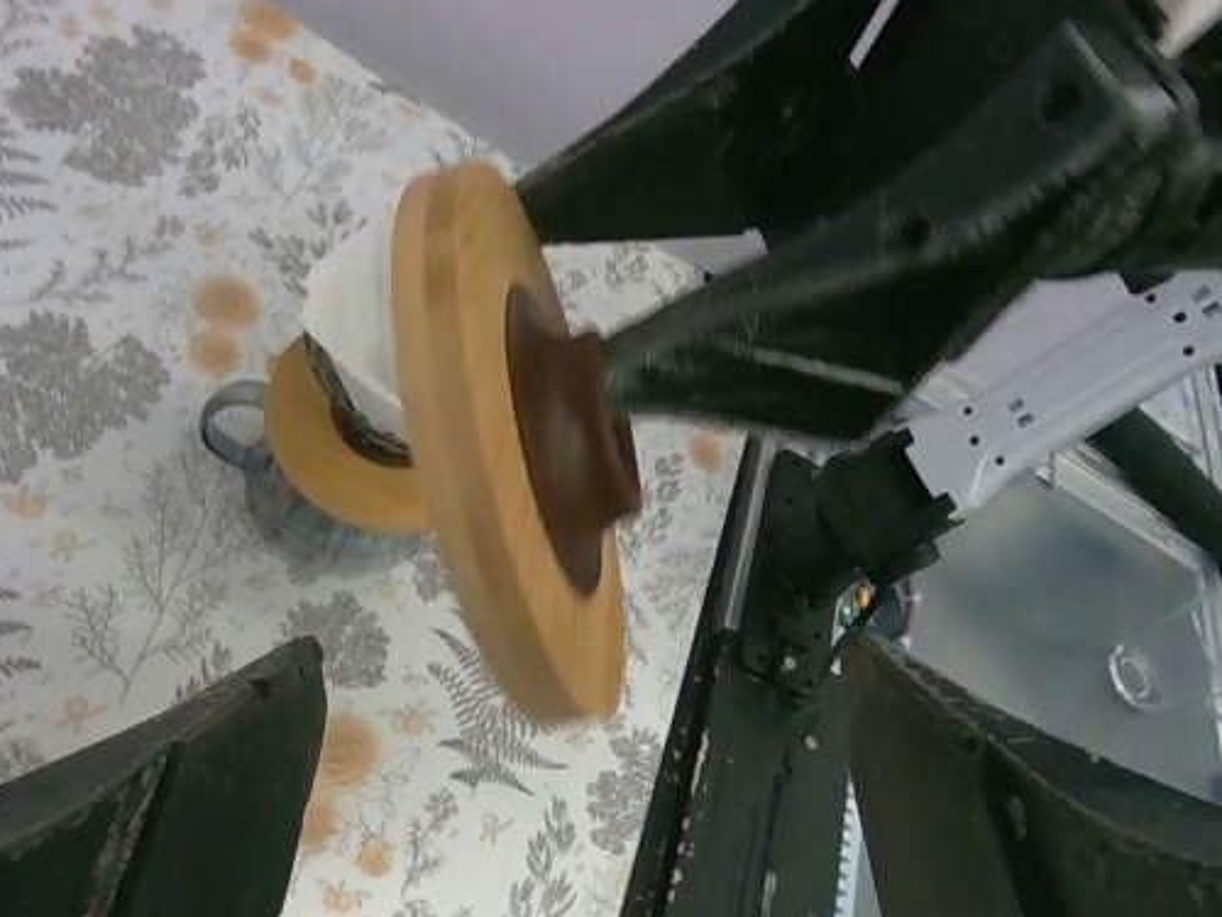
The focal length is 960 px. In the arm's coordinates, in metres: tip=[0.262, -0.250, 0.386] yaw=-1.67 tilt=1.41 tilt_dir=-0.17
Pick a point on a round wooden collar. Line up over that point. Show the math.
Round wooden collar: pixel (377, 497)
Spot straight below the gripper: (522, 709)
Offset right in the picture: about 0.007 m, after correcting for the viewing angle (in raw pixels, the point is left of the landing spot)
Offset up in the picture: about 0.188 m
Picture right, in the arm's axes = (cos(yaw), sin(yaw)) = (cos(-1.67), sin(-1.67)) = (-0.099, -0.995)
Picture up, in the arm's axes = (-sin(yaw), cos(yaw)) = (0.995, -0.099)
Move = offset right * picture right + offset up * picture up = 0.007 * (-0.099, -0.995) + 0.188 * (0.995, -0.099) = (0.186, -0.026) m
Goal = tip + move = (0.262, -0.250) + (0.186, -0.026) = (0.448, -0.276) m
Length of the move = sqrt(0.186^2 + (-0.026)^2) = 0.188 m
Lined up before moving (within 0.02 m)? 0.188 >= 0.02, so no
